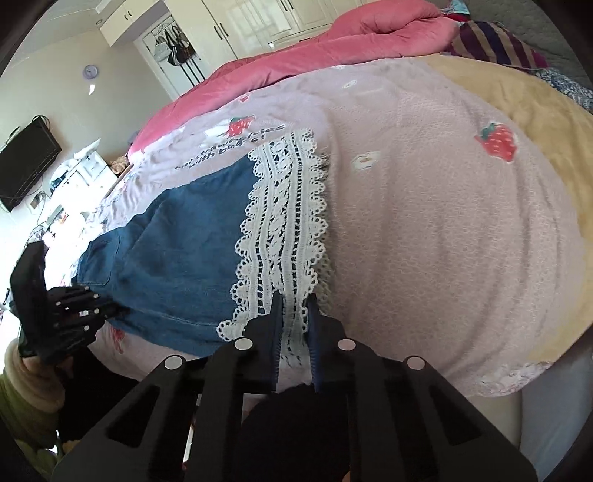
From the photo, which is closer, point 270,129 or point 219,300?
point 219,300

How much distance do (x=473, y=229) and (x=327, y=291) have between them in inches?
4.17

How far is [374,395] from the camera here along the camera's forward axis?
51mm

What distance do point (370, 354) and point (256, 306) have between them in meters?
0.080

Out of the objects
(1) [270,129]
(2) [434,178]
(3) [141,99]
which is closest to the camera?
(2) [434,178]

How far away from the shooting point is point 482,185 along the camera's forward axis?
122 mm

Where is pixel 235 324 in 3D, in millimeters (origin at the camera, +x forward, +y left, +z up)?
(135, 37, -51)

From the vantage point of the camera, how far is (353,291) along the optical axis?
0.132 m

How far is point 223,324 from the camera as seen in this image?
13.9cm

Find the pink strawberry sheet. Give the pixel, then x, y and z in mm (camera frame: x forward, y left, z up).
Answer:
(426, 222), at (134, -89, 15)

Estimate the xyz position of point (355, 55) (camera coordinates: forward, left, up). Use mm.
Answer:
(511, -195, 597)

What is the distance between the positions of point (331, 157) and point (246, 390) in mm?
210

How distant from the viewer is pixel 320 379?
0.062 metres

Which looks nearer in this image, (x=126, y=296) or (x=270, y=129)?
(x=126, y=296)

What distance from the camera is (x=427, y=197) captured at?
0.143 meters

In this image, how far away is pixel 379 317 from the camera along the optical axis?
0.122 m

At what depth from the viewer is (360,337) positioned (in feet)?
0.404

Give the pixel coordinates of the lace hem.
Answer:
[281, 222]

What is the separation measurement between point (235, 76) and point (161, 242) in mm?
703
